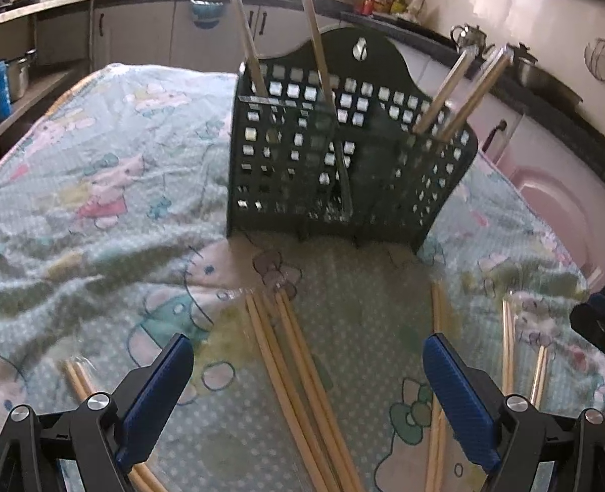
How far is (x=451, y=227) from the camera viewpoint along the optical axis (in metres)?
0.315

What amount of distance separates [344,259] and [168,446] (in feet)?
0.595

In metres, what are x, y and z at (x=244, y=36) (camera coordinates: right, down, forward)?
(-0.044, -0.157, 0.193)

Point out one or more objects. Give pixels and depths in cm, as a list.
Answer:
- cartoon cloth (54, 218): 20.2 cm
- green basket (337, 162): 20.7 cm

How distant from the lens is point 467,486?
0.128m

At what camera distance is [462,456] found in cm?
14.4

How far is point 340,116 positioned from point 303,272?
13.7 centimetres

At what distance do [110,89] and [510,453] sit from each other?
58.0 centimetres

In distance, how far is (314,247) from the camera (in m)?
0.245

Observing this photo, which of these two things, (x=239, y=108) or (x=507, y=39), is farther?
(x=507, y=39)

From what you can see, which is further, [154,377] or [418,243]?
[418,243]

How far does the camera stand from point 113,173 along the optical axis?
0.258 meters

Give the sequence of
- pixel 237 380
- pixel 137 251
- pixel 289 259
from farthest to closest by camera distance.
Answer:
1. pixel 289 259
2. pixel 137 251
3. pixel 237 380

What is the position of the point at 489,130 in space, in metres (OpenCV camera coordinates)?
(0.415, -0.263, 0.574)

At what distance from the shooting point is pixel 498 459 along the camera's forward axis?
48 mm

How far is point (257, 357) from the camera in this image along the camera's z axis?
17.1cm

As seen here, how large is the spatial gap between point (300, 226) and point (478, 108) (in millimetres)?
622

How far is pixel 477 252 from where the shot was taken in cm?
29.2
